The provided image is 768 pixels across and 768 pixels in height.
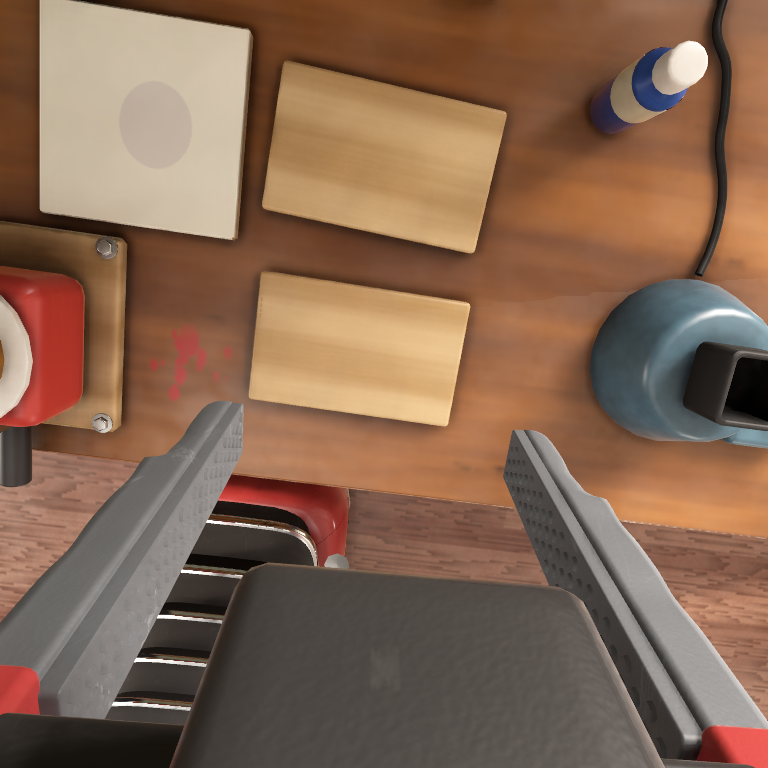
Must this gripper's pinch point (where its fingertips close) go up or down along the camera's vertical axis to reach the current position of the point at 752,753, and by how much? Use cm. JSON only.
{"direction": "down", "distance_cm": 3.0}

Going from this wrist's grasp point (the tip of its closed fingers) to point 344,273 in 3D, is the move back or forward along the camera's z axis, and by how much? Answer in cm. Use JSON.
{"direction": "forward", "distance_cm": 25.1}

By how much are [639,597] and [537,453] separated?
2.25 inches

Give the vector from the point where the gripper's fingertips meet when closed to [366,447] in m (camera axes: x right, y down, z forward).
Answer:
(-0.012, 0.035, 0.283)

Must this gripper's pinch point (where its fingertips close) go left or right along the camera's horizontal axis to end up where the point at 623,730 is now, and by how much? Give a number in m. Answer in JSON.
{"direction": "right", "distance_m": 0.018}

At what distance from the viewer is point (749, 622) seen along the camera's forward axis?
4.920 feet

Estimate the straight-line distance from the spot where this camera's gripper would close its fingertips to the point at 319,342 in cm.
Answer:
25.9

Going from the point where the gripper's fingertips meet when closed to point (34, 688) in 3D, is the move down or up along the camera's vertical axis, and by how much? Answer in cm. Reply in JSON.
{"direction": "down", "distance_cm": 2.1}

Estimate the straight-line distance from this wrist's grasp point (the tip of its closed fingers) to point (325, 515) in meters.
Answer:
1.024

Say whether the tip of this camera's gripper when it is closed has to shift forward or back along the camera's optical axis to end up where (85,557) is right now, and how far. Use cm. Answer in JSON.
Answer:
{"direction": "back", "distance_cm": 7.5}

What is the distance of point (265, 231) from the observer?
0.410 m

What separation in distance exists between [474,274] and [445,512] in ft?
3.511

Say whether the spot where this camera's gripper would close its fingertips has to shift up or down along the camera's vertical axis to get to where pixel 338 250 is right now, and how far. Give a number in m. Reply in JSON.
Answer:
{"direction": "up", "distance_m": 0.119}

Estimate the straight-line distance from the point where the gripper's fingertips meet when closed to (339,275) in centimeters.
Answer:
27.2

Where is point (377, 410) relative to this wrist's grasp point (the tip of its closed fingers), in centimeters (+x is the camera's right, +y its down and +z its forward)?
(-0.3, 0.3, 26.4)

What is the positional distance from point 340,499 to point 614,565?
1129mm

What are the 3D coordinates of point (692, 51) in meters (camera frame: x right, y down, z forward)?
(0.169, -0.182, 0.300)

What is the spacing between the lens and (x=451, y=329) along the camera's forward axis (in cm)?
41.8

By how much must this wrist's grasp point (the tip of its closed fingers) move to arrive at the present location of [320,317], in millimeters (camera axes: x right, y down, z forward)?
(-46, -68, 246)

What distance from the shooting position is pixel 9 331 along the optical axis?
0.331 meters
